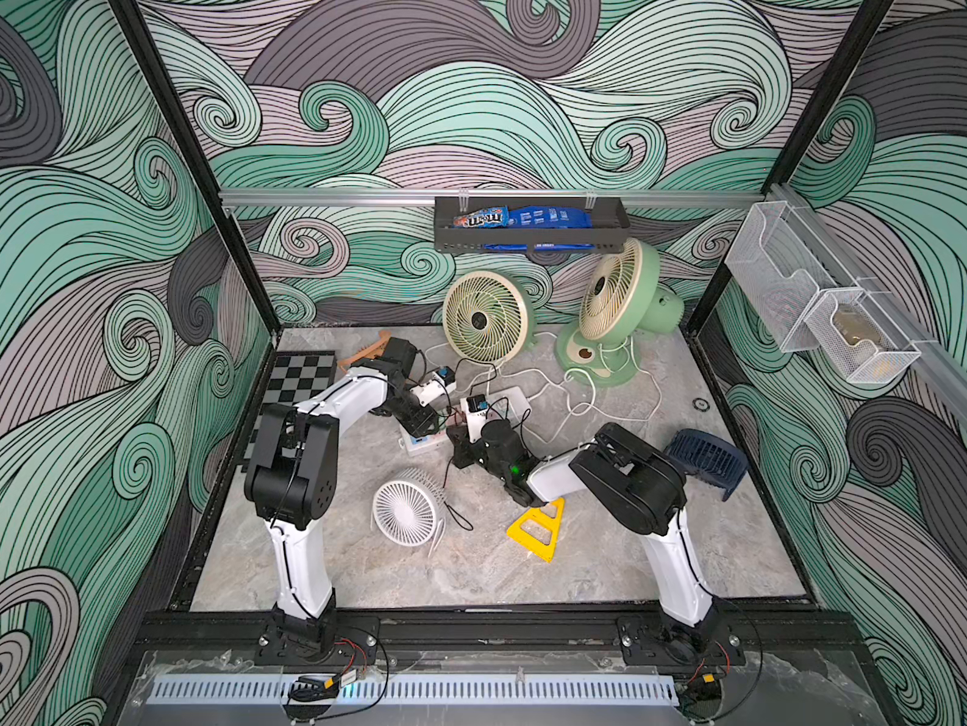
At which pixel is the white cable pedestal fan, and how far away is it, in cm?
(600, 351), 110.4 cm
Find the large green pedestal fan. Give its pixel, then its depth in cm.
(624, 300), 87.6 cm
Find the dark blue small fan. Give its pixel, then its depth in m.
(717, 462), 0.830 m
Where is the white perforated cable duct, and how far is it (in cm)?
(225, 689), 70.9 cm
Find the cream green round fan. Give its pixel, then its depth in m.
(489, 317), 1.052 m
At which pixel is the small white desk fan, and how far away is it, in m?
(406, 508), 0.799 m
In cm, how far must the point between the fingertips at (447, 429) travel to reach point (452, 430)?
2.7
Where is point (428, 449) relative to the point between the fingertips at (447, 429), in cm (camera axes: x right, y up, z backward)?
-4.1, -4.5, 0.5
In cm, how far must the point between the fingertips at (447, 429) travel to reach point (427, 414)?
12.7
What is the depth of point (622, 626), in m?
0.756
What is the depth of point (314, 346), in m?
1.197
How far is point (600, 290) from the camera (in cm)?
95.9
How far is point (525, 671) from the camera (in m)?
0.718
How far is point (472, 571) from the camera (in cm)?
82.4
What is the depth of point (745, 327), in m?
1.060
